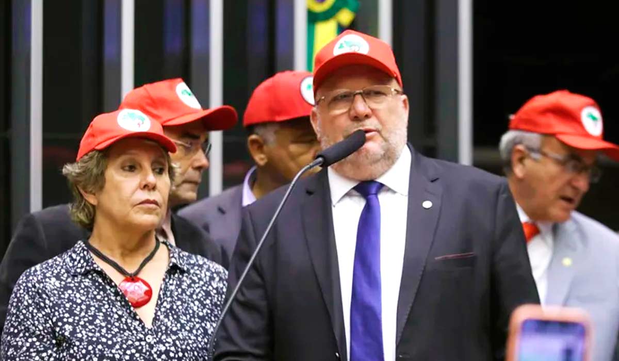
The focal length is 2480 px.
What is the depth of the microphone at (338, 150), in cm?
713.7
